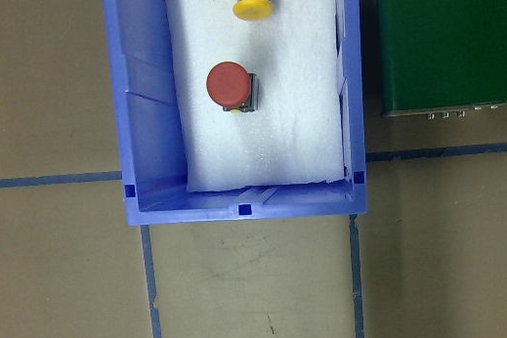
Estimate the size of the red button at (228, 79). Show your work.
Actual span ~ 3.9 cm
Endpoints: (228, 62), (228, 107)
Apparent span = 107 - 62 = 45 px
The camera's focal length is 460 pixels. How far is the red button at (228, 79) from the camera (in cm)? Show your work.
Distance from the camera = focal length * actual span / apparent span = 460 * 3.9 / 45 = 39.9 cm
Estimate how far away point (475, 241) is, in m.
0.523
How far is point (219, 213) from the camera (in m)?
0.383
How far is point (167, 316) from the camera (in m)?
0.553
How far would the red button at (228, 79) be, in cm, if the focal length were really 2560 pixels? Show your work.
Distance from the camera = focal length * actual span / apparent span = 2560 * 3.9 / 45 = 221.9 cm
